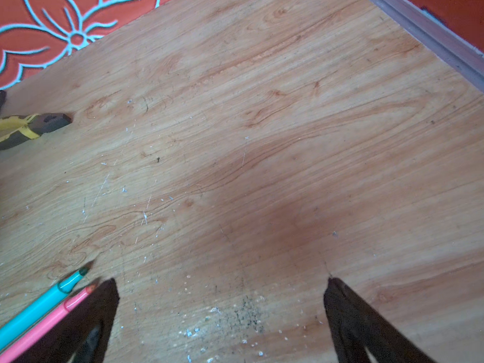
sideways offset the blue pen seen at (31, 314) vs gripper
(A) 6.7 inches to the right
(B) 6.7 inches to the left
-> (B)
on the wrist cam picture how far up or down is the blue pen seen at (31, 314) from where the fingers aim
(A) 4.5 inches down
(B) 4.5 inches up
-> (A)
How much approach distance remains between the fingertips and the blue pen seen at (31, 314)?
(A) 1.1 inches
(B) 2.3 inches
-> (B)
